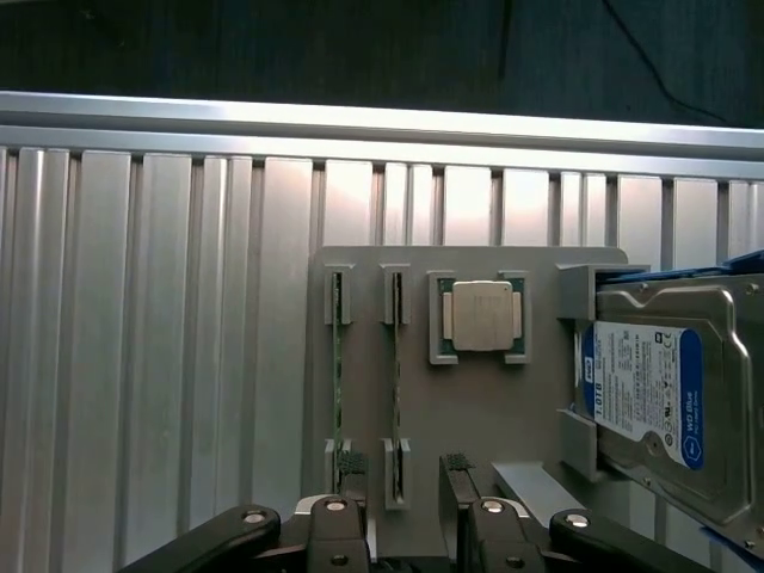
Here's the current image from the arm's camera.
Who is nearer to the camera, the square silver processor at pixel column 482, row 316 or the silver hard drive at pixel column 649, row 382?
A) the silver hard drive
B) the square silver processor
A) the silver hard drive
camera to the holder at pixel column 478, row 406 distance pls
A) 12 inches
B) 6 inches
A) 12 inches
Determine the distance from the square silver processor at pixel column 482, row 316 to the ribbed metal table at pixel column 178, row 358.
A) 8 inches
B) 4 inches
A) 8 inches
